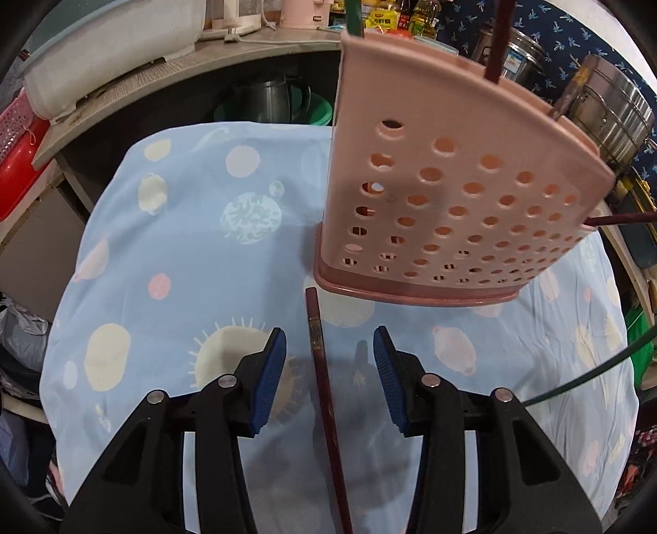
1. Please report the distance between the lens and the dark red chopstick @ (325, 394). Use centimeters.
Approx. 13.3 centimeters
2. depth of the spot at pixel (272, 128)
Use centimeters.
Approx. 23.2 centimeters
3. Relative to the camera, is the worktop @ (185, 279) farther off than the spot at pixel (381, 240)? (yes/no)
Yes
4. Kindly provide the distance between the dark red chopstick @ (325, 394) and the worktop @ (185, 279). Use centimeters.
Approx. 12.1 centimeters
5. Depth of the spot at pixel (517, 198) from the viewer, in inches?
Approx. 3.2 inches
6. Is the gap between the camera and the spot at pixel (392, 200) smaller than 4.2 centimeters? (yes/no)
No
